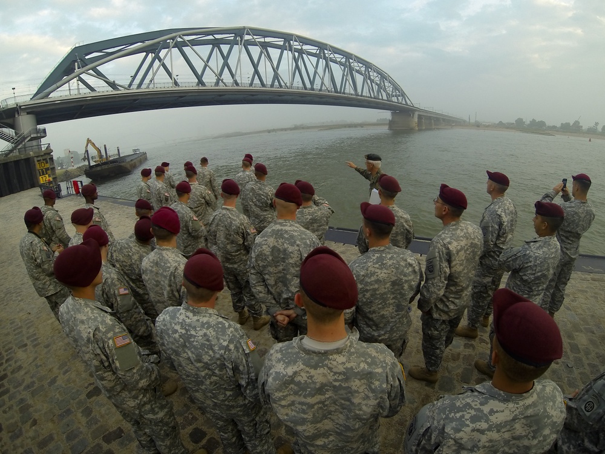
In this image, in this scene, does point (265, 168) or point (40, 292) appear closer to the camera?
point (40, 292)

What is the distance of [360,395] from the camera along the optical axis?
1617 mm

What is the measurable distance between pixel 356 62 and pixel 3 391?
87.0m

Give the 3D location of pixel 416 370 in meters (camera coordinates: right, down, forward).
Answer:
(1.34, 1.68, 3.49)

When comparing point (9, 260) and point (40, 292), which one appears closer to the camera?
point (40, 292)

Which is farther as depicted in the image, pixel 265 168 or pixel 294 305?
pixel 265 168

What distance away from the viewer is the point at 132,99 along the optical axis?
28594 millimetres

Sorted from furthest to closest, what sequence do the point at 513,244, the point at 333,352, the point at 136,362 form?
the point at 513,244, the point at 136,362, the point at 333,352

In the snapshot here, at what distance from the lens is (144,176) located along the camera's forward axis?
8.80 m

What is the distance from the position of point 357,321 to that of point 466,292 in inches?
50.6

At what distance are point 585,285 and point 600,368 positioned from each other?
2445 millimetres

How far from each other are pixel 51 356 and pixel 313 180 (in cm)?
1753

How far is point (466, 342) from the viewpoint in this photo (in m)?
4.08

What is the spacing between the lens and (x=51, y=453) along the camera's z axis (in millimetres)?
2941

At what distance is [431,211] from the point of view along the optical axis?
13.0 m

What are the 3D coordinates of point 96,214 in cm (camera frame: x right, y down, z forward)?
(-394, -24, 569)

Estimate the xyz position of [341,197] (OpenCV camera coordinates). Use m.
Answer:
(2.03, -1.56, 15.48)

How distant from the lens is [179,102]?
35375mm

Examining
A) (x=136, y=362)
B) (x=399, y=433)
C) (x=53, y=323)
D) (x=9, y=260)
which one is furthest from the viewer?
(x=9, y=260)

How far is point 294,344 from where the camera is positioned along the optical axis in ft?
5.41

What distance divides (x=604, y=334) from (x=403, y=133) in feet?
251

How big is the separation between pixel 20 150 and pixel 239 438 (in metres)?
28.4

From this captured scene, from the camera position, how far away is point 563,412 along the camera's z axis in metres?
1.43
